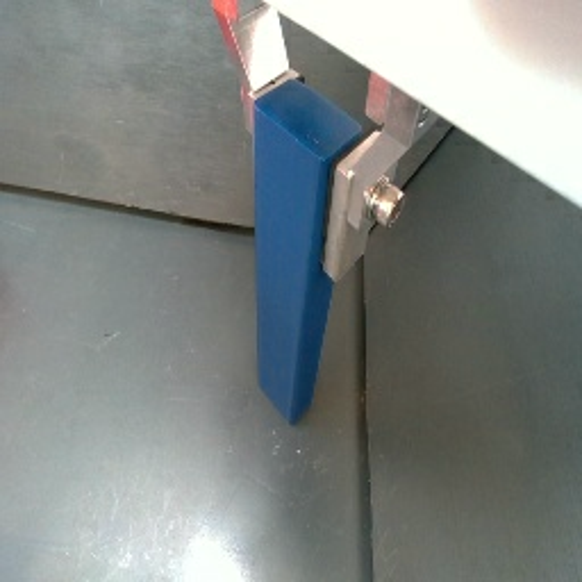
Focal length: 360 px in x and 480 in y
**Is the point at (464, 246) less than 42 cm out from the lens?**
Yes

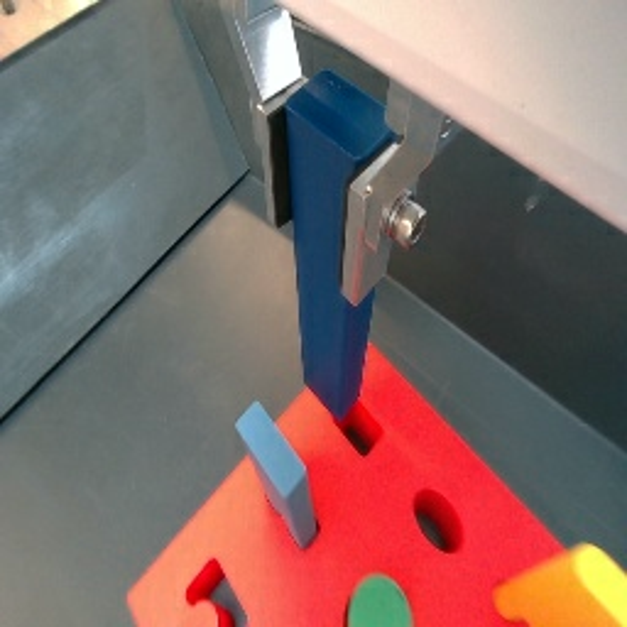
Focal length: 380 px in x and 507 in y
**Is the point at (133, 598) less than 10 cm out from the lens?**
No

